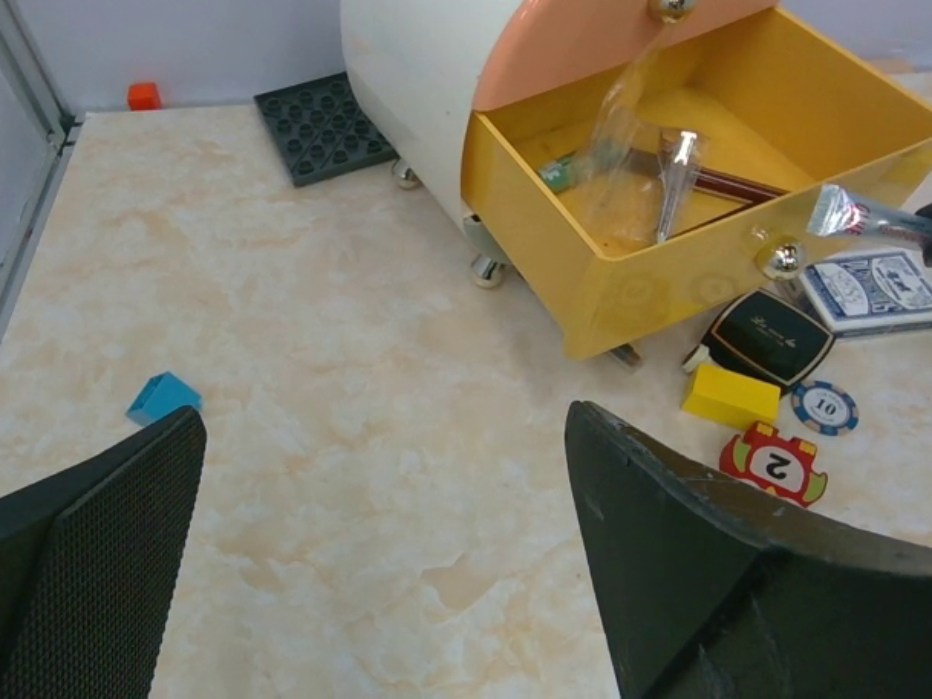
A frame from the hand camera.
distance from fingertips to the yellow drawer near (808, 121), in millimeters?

393mm

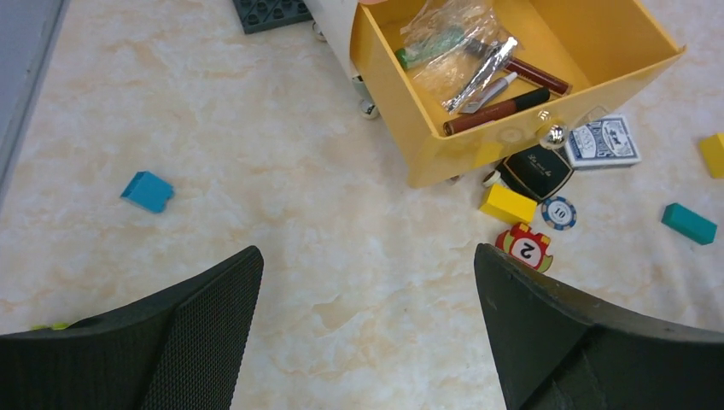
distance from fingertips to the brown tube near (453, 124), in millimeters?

194mm

